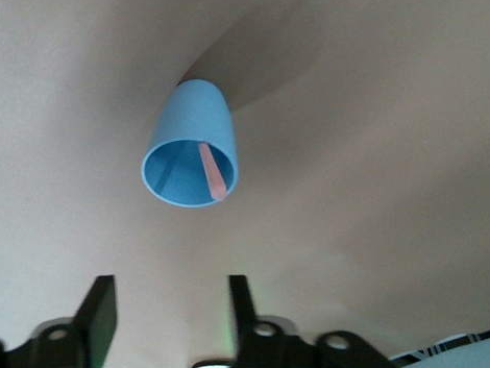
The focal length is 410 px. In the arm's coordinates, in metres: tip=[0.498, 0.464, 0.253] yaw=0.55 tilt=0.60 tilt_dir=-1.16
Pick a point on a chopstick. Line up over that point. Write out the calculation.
Chopstick: at (212, 171)
Going straight down, the gripper lands at: (209, 30)
Error right in the picture ≈ 0.009 m
Error up in the picture ≈ -0.077 m
Picture right, in the arm's axes = (cos(yaw), sin(yaw)) = (cos(0.55), sin(0.55)) = (0.853, 0.523)
Picture up, in the arm's axes = (-sin(yaw), cos(yaw)) = (-0.523, 0.853)
Move = error right * picture right + error up * picture up = 0.009 * (0.853, 0.523) + (-0.077) * (-0.523, 0.853) = (0.048, -0.061) m
New position = tip + move = (0.498, 0.464) + (0.048, -0.061) = (0.546, 0.403) m
Length of the move = sqrt(0.048^2 + (-0.061)^2) = 0.078 m
Lined up before the move (within 0.02 m)? 0.078 >= 0.02, so no
